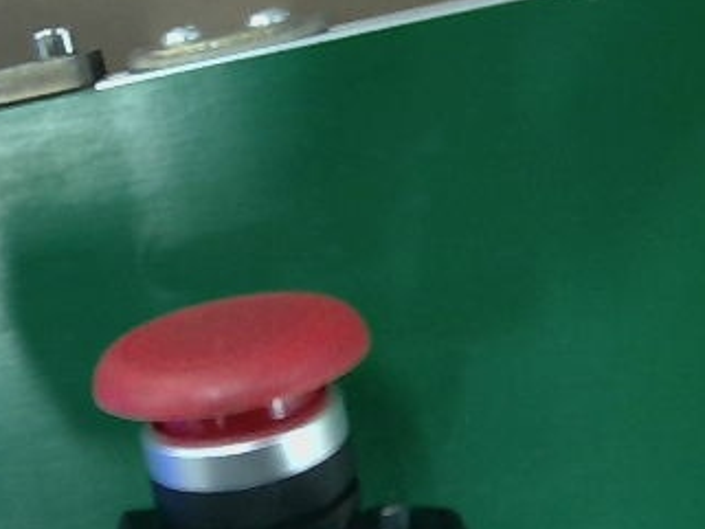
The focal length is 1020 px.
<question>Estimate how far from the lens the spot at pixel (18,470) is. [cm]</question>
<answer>17.9 centimeters</answer>
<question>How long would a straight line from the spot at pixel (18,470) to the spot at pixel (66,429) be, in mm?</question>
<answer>12 millimeters</answer>
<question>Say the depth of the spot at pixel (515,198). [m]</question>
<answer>0.178 meters</answer>
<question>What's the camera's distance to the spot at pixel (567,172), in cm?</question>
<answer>17.8 centimeters</answer>
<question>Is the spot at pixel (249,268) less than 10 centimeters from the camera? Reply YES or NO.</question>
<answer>NO</answer>
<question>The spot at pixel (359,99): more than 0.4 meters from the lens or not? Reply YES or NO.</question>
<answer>NO</answer>
